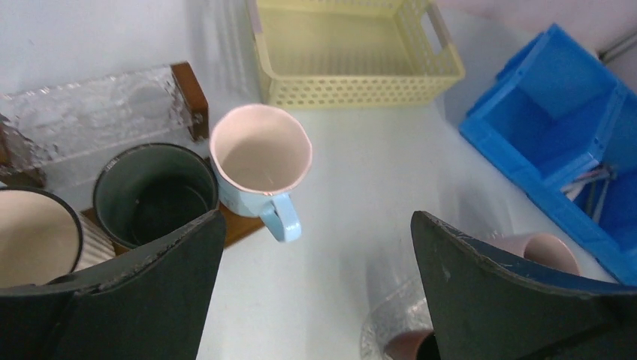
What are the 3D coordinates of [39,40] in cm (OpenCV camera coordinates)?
(-33.6, -16.7, 38.2)

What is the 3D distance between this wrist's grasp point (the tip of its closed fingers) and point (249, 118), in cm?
15.9

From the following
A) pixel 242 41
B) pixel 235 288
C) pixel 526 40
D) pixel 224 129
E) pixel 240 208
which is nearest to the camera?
pixel 224 129

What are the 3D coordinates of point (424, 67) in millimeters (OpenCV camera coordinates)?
(168, -184, 522)

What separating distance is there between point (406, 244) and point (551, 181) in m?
0.238

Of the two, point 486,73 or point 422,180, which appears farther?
point 486,73

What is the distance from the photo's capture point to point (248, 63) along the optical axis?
1.503ft

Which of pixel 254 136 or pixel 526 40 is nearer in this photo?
pixel 254 136

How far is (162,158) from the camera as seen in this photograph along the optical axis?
11.14 inches

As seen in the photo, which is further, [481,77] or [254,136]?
[481,77]

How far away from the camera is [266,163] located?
347 mm

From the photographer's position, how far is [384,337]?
0.375 meters

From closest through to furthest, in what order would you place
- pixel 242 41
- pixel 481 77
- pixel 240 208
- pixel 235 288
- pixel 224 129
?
pixel 224 129, pixel 240 208, pixel 235 288, pixel 242 41, pixel 481 77

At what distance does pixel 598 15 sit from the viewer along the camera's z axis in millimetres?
703

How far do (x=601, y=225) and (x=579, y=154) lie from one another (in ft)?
0.573

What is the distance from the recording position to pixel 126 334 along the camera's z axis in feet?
0.246

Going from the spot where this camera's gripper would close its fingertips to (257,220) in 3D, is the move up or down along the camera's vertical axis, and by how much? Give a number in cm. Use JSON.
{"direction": "down", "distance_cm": 2.6}

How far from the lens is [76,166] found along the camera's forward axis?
1.137ft

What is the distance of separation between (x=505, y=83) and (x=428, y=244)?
1.387 feet

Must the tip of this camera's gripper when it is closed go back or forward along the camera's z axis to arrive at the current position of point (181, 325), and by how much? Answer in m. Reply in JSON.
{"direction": "back", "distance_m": 0.045}

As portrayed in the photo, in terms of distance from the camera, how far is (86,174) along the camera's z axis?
0.346m

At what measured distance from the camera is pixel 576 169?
44.5 centimetres

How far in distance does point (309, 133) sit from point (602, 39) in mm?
809

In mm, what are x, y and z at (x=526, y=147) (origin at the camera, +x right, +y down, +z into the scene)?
(361, -58, 564)

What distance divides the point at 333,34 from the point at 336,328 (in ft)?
1.431

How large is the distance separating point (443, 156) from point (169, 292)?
47.6 centimetres

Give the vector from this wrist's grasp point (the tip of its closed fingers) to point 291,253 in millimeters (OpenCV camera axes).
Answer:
(-33, 66, 230)
